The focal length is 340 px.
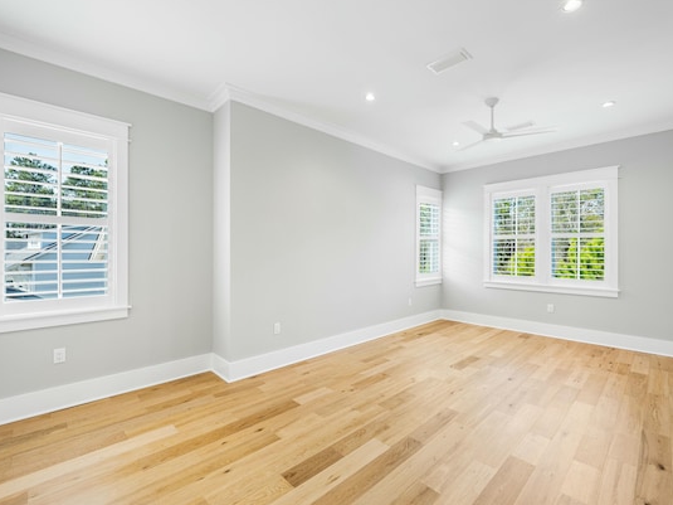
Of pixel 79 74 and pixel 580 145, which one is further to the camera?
pixel 580 145

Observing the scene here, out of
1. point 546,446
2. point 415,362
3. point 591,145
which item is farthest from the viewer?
point 591,145

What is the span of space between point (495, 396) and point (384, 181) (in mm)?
3199

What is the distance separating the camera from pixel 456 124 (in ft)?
13.5

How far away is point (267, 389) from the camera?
315 centimetres

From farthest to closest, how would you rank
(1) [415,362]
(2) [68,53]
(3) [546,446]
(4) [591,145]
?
(4) [591,145] > (1) [415,362] > (2) [68,53] > (3) [546,446]

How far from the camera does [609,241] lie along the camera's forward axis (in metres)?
4.42

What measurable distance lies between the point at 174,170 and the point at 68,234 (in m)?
1.04

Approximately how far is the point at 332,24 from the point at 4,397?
3.59 m

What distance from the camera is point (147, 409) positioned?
278 cm

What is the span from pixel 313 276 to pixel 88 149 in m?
2.45

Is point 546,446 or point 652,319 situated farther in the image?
point 652,319

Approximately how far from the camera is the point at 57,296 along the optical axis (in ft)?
9.15

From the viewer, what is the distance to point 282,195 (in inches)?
149

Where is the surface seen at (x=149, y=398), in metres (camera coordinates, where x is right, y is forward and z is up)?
(-1.59, 2.98, -1.25)

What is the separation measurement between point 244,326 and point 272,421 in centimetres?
111

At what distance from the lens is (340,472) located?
1.97m

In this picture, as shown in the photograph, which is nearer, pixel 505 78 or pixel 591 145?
pixel 505 78

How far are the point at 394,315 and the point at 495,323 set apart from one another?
5.60 ft

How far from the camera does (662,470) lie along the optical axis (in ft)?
6.35

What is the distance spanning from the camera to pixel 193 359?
351cm

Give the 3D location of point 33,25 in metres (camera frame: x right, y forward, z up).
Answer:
(-2.11, 2.44, 1.58)

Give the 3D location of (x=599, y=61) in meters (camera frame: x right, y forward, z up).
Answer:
(2.15, 2.72, 1.56)
